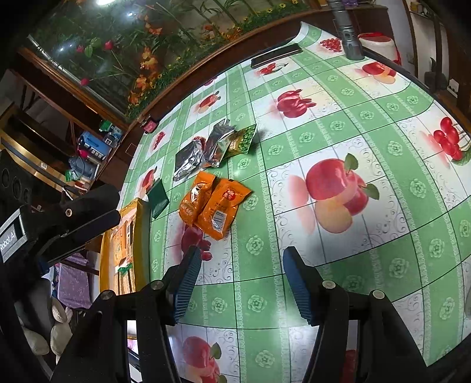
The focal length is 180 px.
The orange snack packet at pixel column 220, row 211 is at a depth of 23 centimetres.
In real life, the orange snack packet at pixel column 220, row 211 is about 8 centimetres long.
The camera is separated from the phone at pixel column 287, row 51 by 37 centimetres.
